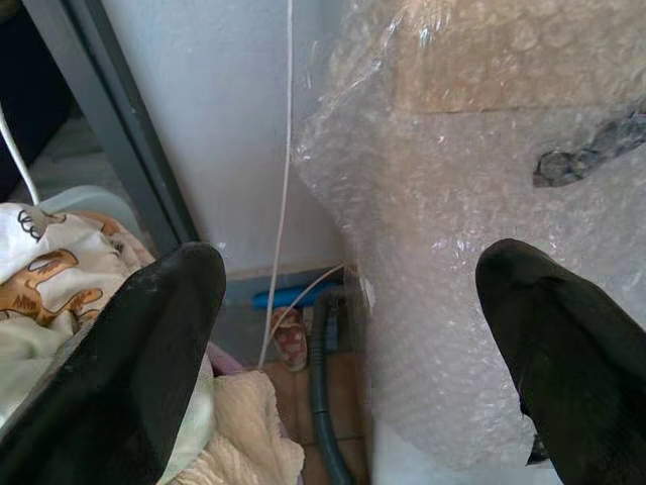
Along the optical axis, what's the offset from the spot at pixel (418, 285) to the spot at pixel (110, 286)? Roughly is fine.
0.07 m

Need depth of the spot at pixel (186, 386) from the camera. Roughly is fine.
0.08 m

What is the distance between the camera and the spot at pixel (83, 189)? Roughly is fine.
0.38 m

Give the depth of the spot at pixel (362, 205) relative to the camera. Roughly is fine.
0.23 m

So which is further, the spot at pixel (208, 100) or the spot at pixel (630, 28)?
the spot at pixel (208, 100)

